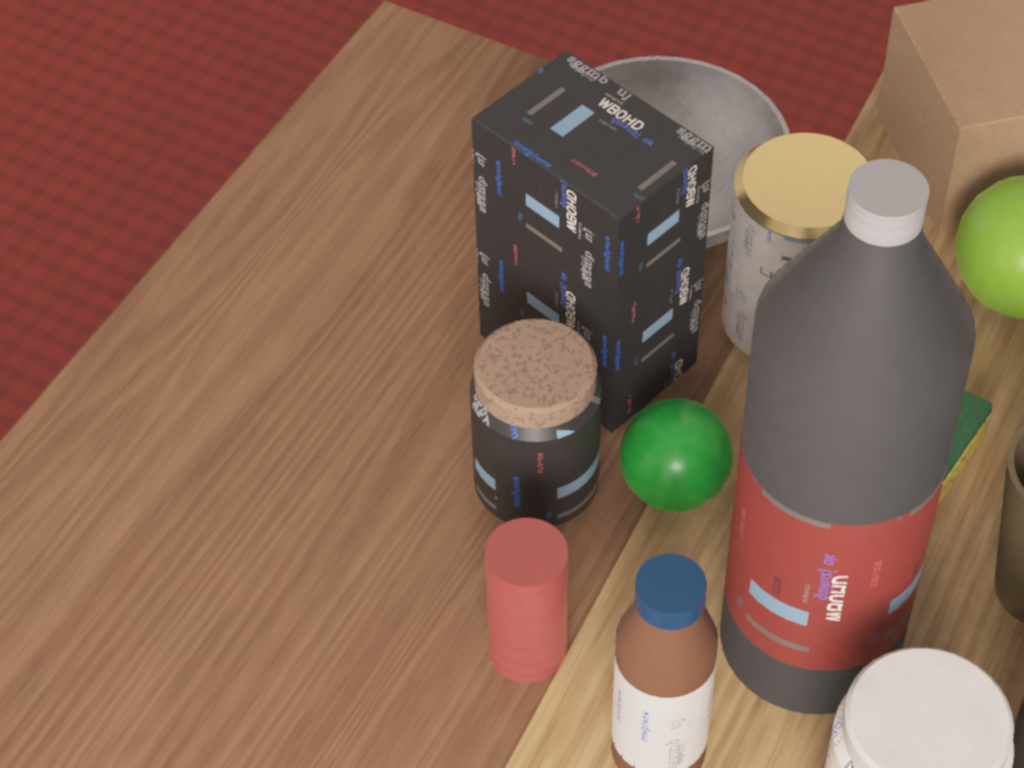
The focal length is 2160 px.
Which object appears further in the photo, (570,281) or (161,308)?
(161,308)

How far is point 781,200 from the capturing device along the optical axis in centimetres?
107.6

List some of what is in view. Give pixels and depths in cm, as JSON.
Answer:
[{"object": "bottle", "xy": [843, 446], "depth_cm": 85.7}, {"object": "cylinder", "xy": [527, 599], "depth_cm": 97.8}]

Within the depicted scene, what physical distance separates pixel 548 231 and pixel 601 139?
0.176 ft

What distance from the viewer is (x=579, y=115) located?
3.421 ft

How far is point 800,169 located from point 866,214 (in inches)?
11.63

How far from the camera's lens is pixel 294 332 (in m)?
1.174

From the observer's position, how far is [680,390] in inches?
45.09

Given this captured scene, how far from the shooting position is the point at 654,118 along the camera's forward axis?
3.414 ft

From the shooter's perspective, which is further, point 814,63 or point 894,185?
point 814,63

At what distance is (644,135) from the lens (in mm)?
1033

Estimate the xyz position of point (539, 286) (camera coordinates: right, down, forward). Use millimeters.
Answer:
(14, -49, 1092)

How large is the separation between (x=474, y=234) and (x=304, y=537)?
22.2 cm

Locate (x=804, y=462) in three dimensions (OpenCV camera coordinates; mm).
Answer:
(118, 32, 875)

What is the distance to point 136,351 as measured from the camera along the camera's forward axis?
116.8cm

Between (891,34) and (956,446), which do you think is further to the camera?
(891,34)

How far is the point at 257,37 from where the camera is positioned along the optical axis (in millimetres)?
2698

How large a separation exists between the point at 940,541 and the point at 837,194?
7.11 inches
